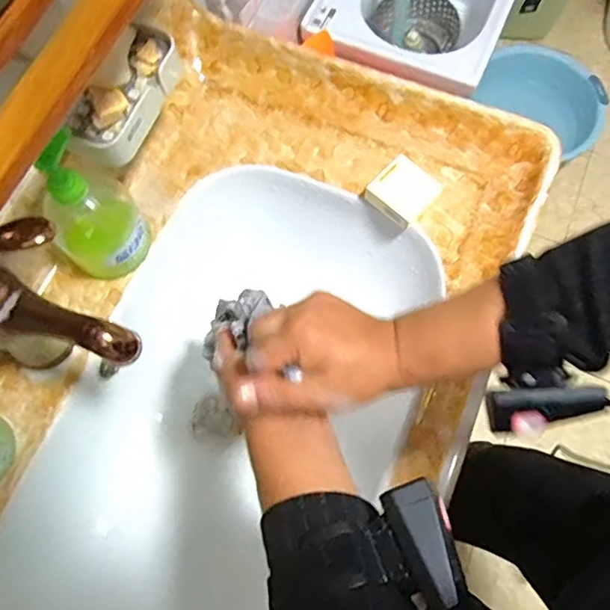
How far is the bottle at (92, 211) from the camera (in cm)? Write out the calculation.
Endpoints: (37, 158), (135, 269)
Real size ≈ 13.9 cm
Apparent size = sqrt((135 - 37)^2 + (269 - 158)^2) = 148 px
Focal length ≈ 550 px
Distance = focal length * real size / apparent size = 550 * 13.9 / 148 = 51.7 cm
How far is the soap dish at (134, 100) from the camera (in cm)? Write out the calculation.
Endpoints: (163, 31), (87, 157)
Real size ≈ 13.7 cm
Apparent size = sqrt((163 - 87)^2 + (157 - 31)^2) = 147 px
Distance = focal length * real size / apparent size = 550 * 13.7 / 147 = 51.3 cm
